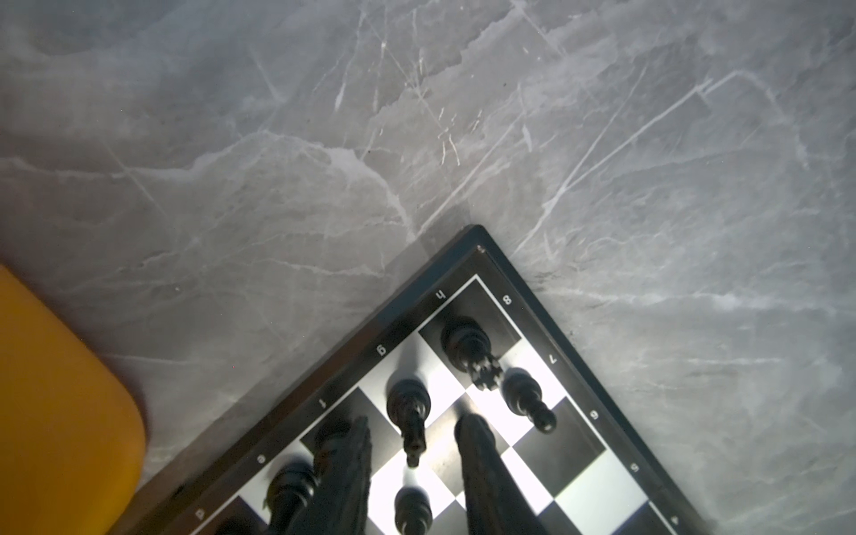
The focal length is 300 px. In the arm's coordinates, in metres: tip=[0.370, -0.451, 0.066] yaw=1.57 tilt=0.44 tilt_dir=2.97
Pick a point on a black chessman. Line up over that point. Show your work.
Black chessman: pixel (408, 400)
Where the gripper would land: (412, 407)
Gap right in the picture ≈ -0.001 m
Gap up in the picture ≈ 0.000 m
Picture right, in the arm's axes = (cos(yaw), sin(yaw)) = (cos(1.57), sin(1.57)) = (0.001, 1.000)
Picture up, in the arm's axes = (-sin(yaw), cos(yaw)) = (-1.000, 0.001)
Move = gap right × picture right + gap up × picture up = -0.001 × (0.001, 1.000) + 0.000 × (-1.000, 0.001) = (0.000, -0.001) m
New position = tip + move = (0.370, -0.451) + (0.000, -0.001) = (0.370, -0.452) m
Distance to move = √(0.000² + (-0.001)²) = 0.001 m
Lined up already (within 0.02 m)? 0.001 < 0.02, so yes
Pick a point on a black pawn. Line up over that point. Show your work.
Black pawn: pixel (521, 388)
Where the gripper would land: (412, 407)
Gap right in the picture ≈ 0.046 m
Gap up in the picture ≈ 0.000 m
Picture right, in the arm's axes = (cos(yaw), sin(yaw)) = (cos(1.57), sin(1.57)) = (0.001, 1.000)
Picture up, in the arm's axes = (-sin(yaw), cos(yaw)) = (-1.000, 0.001)
Move = gap right × picture right + gap up × picture up = 0.046 × (0.001, 1.000) + 0.000 × (-1.000, 0.001) = (0.000, 0.046) m
New position = tip + move = (0.370, -0.451) + (0.000, 0.046) = (0.370, -0.405) m
Distance to move = √(0.000² + 0.046²) = 0.046 m
Lined up already (within 0.02 m)? 0.046 ≥ 0.02, so no
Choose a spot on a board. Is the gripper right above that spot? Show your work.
Board: pixel (595, 485)
Where the gripper would land: (412, 407)
Gap right in the picture ≈ 0.084 m
Gap up in the picture ≈ -0.045 m
Picture right, in the arm's axes = (cos(yaw), sin(yaw)) = (cos(1.57), sin(1.57)) = (0.001, 1.000)
Picture up, in the arm's axes = (-sin(yaw), cos(yaw)) = (-1.000, 0.001)
Move = gap right × picture right + gap up × picture up = 0.084 × (0.001, 1.000) + (-0.045) × (-1.000, 0.001) = (0.045, 0.084) m
New position = tip + move = (0.370, -0.451) + (0.045, 0.084) = (0.415, -0.367) m
Distance to move = √(0.045² + 0.084²) = 0.095 m
Lined up (within 0.02 m)? 0.095 ≥ 0.02, so no
